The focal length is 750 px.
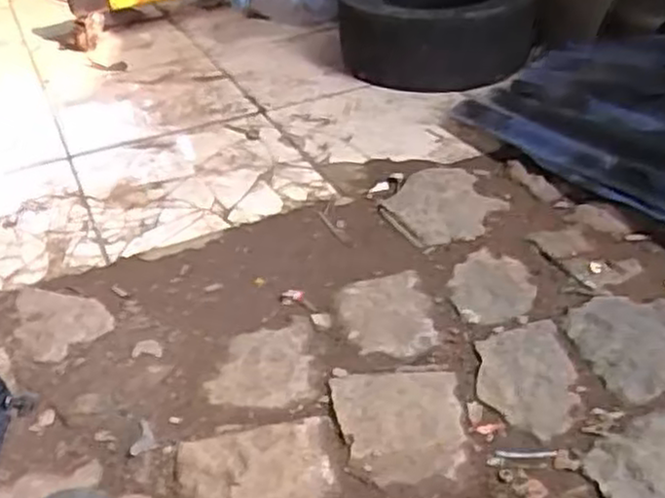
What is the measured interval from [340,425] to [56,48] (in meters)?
1.577

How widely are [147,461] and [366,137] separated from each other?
0.823 metres

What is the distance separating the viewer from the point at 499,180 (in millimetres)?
1263

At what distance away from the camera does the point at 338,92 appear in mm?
1661

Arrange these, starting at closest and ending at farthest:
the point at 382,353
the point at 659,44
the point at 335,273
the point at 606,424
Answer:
1. the point at 606,424
2. the point at 382,353
3. the point at 335,273
4. the point at 659,44

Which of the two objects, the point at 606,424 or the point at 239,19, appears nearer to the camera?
the point at 606,424

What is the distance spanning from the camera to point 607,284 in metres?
1.017

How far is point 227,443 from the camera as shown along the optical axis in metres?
0.843

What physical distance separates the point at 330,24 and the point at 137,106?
0.580 meters

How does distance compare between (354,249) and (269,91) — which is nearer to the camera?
(354,249)

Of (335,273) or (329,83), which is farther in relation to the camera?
(329,83)

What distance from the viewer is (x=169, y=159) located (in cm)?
147.8

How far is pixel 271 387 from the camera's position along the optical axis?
90.6 centimetres

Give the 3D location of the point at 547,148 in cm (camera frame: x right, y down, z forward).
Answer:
(37.0, -17.4, 130.1)

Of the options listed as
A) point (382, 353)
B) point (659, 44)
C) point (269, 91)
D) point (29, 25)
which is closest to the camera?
point (382, 353)

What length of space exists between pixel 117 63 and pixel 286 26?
0.452 metres

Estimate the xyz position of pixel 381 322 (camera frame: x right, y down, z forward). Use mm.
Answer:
(65, 97, 1008)

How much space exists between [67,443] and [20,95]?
43.50 inches

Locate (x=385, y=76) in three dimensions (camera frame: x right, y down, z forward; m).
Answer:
(0.115, -0.379, 1.644)

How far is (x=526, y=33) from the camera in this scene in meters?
1.533

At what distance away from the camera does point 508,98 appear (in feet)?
4.960

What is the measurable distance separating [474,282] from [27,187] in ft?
2.913

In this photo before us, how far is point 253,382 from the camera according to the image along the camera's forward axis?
91.1 centimetres
